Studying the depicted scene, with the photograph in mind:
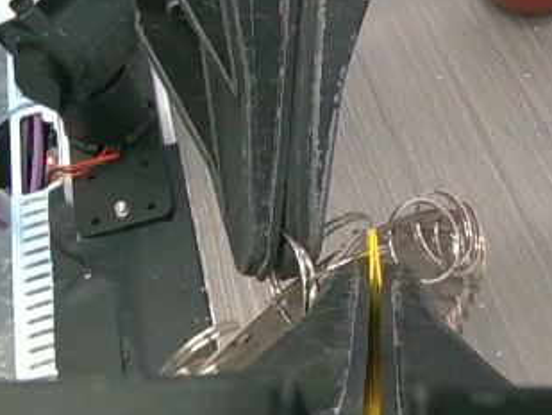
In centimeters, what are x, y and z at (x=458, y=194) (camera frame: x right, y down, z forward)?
(13.2, -1.0, 49.6)

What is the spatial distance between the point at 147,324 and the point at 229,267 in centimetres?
6.5

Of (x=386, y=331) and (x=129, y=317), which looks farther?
(x=129, y=317)

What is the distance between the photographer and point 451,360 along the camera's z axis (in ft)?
0.286

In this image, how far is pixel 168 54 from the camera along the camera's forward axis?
0.591ft

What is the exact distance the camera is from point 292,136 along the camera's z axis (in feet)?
0.472

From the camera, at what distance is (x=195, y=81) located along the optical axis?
177mm

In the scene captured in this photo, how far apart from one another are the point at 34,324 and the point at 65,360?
0.120ft

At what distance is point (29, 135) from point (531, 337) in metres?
0.415

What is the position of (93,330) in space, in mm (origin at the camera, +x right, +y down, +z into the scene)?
(-118, 80, 488)

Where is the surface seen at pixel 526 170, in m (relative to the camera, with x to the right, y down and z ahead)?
(0.184, -0.027, 0.497)

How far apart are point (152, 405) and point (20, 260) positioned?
20.56 inches

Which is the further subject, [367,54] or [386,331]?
[367,54]

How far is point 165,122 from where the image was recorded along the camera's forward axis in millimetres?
576

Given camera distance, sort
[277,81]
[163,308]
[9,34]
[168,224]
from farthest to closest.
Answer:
[168,224], [163,308], [9,34], [277,81]

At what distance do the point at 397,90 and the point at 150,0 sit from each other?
0.399 meters

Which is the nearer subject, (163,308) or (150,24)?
(150,24)

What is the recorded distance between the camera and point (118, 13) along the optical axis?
0.471 meters

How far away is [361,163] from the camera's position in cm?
52.4

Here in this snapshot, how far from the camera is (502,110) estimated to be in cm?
52.8

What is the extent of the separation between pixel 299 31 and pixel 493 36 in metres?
0.479

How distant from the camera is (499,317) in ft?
1.452

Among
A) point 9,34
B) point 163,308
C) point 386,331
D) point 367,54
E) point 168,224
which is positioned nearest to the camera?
point 386,331
